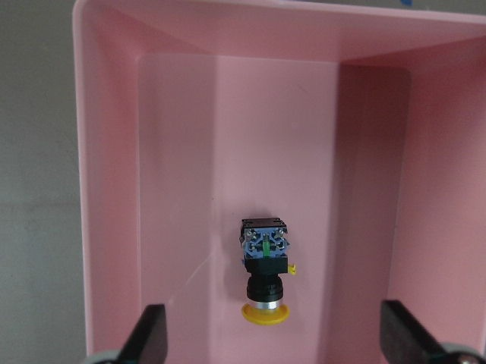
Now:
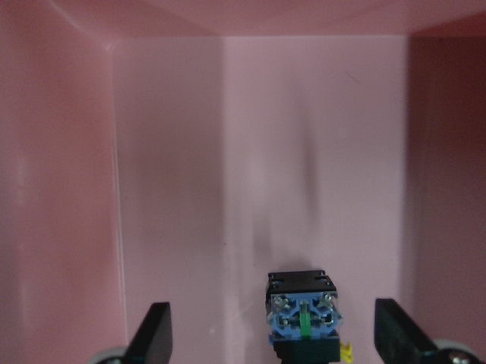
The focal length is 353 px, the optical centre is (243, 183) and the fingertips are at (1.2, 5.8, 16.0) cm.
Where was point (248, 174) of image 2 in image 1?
[231, 151]
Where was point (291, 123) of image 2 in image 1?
[260, 118]
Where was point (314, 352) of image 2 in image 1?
[270, 266]
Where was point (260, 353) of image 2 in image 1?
[234, 273]
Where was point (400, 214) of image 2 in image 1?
[331, 182]
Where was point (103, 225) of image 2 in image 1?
[130, 182]
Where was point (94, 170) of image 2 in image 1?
[126, 143]
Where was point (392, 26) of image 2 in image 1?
[329, 56]
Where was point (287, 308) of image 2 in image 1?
[254, 238]
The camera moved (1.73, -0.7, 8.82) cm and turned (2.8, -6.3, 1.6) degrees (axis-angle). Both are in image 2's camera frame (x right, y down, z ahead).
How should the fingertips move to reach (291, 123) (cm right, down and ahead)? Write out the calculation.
Same point in image 1: (260, 118)
Lens distortion: small, but the point shifts too little to triangulate reliably
Estimated depth: about 18.9 cm
Right of the camera = (x - centre x) * depth / focal length = (291 - 243) * 18.9 / 353 = 2.6 cm
Down from the camera = (y - centre y) * depth / focal length = (123 - 183) * 18.9 / 353 = -3.2 cm
Offset = (right, down, depth) - fingertips = (2.6, -3.2, 18.9) - (1.2, 5.8, 16.0) = (1.4, -9.0, 2.9) cm
Between the fingers? no
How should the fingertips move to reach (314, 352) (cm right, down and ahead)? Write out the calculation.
Same point in image 1: (270, 266)
Lens distortion: small
Corrected for the turn = (270, 266) rotated by (-2.8, 6.3, -1.6) degrees = (313, 284)
Shift in y = 284 - 352 = -68 px
Pixels from centre = 284 - 183 = 101 px
Depth = (focal length * move down - pixels from centre * move ahead) / shift = (353 * (-0.7) - 101 * 8.82) / (-68) = (-247.1 - 890.82) / (-68) = -1137.92 / (-68) = 16.7 cm
Right of the camera = (x - centre x) * depth / focal length = (314 - 243) * 16.7 / 353 = 3.4 cm
Down from the camera = (y - centre y) * depth / focal length = (352 - 183) * 16.7 / 353 = 8.0 cm
Offset = (right, down, depth) - fingertips = (3.4, 8.0, 16.7) - (1.2, 5.8, 16.0) = (2.2, 2.2, 0.7) cm
Between the fingers? no
